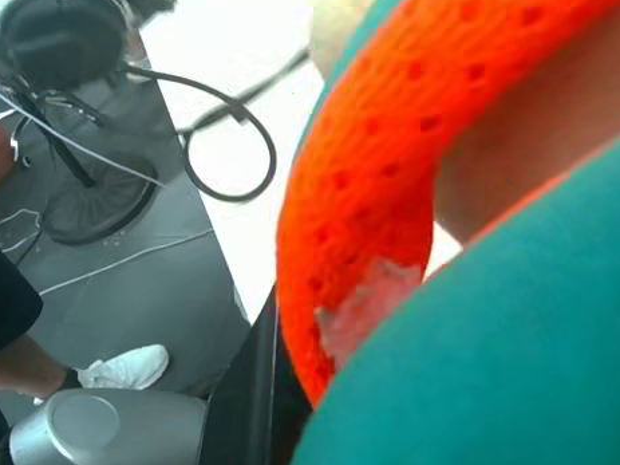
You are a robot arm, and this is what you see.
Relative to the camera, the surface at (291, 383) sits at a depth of 2.6 in.
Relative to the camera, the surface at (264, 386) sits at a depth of 2.5 in.
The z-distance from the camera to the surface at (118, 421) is 15.6 in.
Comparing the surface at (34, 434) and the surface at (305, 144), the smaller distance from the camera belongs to the surface at (305, 144).
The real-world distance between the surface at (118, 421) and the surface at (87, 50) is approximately 10.7 in.
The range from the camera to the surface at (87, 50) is 10.5 in.
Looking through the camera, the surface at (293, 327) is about 2.6 in away.
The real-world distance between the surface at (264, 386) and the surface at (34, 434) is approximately 14.6 in.
